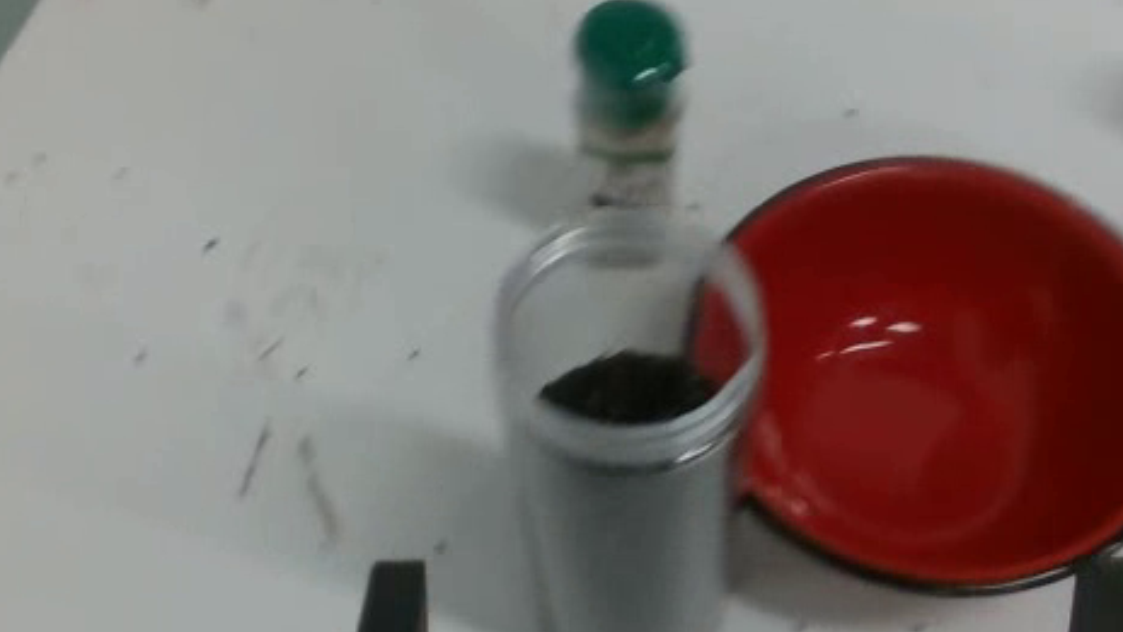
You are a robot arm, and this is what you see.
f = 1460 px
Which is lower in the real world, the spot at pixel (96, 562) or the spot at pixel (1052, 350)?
The spot at pixel (96, 562).
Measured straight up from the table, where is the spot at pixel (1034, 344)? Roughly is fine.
1 in.
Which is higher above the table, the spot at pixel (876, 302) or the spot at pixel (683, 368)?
The spot at pixel (683, 368).
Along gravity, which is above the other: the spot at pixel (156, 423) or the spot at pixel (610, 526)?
The spot at pixel (610, 526).
